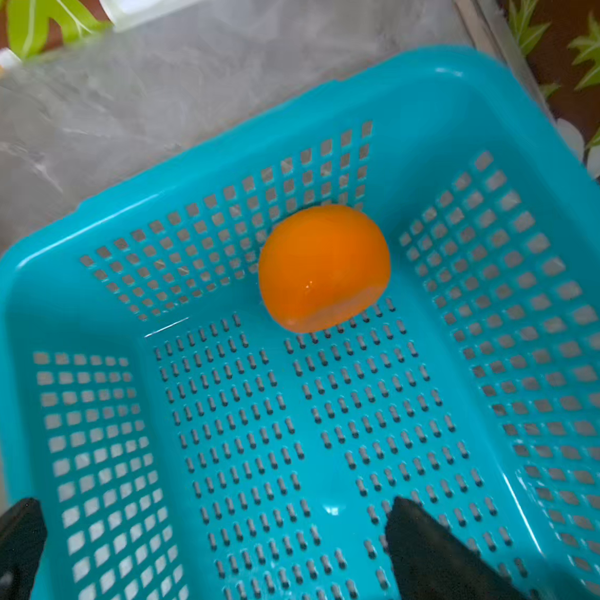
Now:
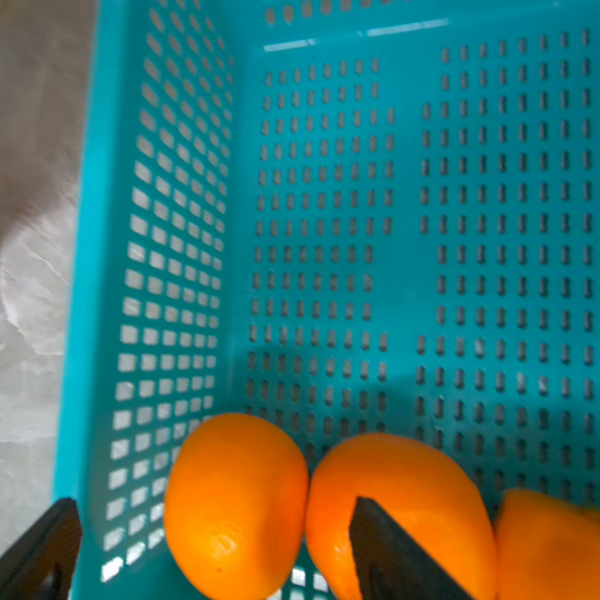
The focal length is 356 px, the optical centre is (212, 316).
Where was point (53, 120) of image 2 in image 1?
out of view
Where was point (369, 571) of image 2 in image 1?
on the gripper
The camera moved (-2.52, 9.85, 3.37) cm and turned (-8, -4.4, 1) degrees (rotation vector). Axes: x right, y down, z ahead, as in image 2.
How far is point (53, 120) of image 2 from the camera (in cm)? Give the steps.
Match in image 1: out of view, so can't triangulate
Depth by eye: about 27.1 cm
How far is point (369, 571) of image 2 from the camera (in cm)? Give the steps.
Match in image 1: it moves with the camera, so can't triangulate
Depth by eye: about 8.5 cm
